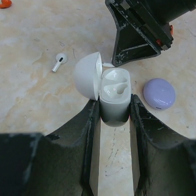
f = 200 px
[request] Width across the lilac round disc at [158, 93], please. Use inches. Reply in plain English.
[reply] The breadth of the lilac round disc at [158, 93] is about 1.9 in.
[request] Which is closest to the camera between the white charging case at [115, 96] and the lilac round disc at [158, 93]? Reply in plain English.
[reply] Of the white charging case at [115, 96] and the lilac round disc at [158, 93], the camera is closer to the white charging case.
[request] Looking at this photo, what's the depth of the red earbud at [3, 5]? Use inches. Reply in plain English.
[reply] Looking through the camera, the red earbud at [3, 5] is about 12.5 in away.
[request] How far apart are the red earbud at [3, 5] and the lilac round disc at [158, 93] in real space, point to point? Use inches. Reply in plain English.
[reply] The distance from the red earbud at [3, 5] to the lilac round disc at [158, 93] is 11.1 in.
